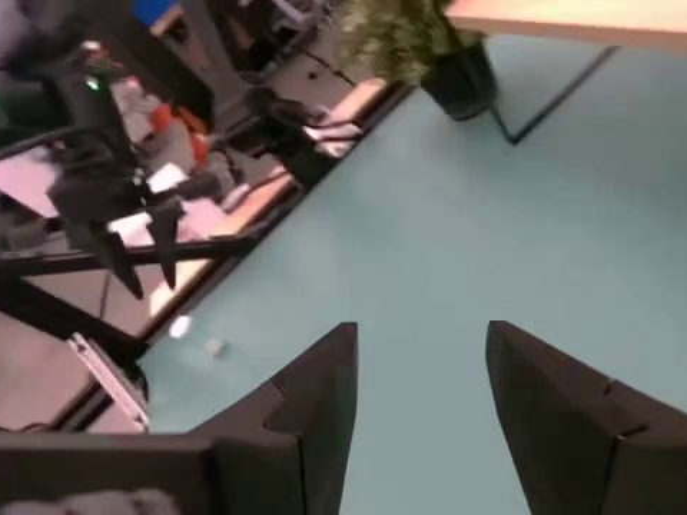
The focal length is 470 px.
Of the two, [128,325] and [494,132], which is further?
[128,325]

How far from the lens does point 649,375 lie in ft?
0.832

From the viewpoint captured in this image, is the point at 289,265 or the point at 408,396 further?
the point at 289,265

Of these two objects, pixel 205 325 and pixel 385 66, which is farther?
pixel 205 325

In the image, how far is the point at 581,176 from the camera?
367mm

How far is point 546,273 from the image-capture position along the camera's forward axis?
0.337m

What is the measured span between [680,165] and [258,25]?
362.3 cm

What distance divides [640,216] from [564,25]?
0.147 metres

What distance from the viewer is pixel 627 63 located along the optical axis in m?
0.407

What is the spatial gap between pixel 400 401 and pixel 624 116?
0.302 m

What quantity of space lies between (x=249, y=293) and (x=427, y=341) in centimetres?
29.0

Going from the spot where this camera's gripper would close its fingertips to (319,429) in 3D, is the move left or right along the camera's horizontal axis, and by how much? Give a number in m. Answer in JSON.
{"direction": "left", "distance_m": 0.022}

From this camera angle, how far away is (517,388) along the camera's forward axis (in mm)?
85

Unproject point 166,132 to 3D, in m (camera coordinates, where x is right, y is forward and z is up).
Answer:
(-1.011, 2.730, 0.719)

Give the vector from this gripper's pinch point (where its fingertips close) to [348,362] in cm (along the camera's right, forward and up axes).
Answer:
(-1.7, -2.3, 0.0)

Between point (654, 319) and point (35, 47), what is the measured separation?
48.9 centimetres

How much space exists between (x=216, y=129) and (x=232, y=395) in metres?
0.310

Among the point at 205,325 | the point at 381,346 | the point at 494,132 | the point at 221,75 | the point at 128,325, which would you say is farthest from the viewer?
the point at 128,325

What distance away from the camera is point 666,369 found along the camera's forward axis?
24.9cm

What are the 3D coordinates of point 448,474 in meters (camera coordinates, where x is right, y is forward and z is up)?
(0.069, 0.299, -0.143)

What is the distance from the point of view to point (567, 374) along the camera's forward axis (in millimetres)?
73

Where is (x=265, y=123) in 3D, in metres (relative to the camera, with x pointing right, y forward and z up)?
(-0.093, 0.564, 0.161)

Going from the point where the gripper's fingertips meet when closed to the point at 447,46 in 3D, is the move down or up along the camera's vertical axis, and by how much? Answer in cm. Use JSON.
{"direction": "up", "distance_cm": 20.8}

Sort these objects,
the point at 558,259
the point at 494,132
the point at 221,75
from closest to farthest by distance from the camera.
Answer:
the point at 558,259
the point at 494,132
the point at 221,75

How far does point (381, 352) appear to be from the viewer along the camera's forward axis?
0.397m

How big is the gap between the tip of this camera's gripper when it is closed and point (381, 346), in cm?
30.0

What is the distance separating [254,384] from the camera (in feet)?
1.590
